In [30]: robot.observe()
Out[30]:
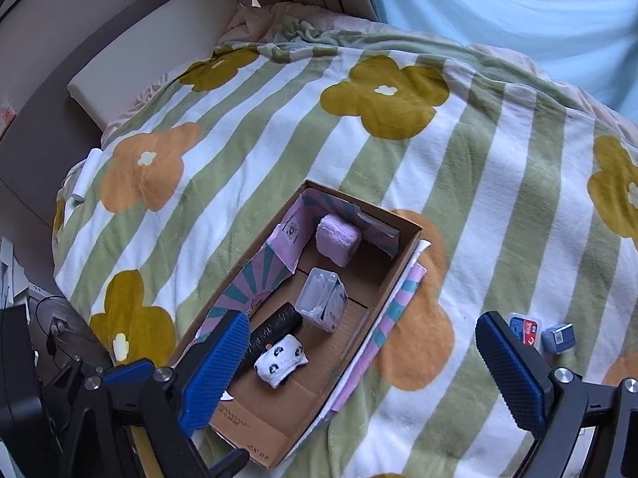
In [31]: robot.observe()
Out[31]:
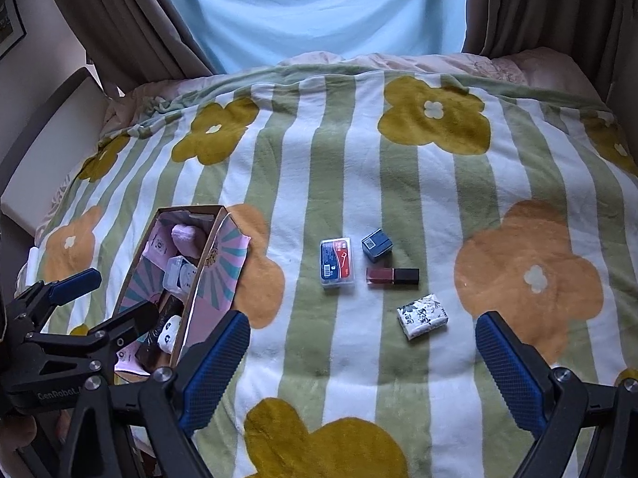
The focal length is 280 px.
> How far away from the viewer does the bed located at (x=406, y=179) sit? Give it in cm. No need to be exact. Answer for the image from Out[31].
Roughly 48 centimetres
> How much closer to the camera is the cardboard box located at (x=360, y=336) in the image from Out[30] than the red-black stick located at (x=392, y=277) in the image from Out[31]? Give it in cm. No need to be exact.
16 centimetres
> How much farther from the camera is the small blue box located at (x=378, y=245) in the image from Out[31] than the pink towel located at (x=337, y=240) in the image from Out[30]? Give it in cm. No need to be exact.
8 centimetres
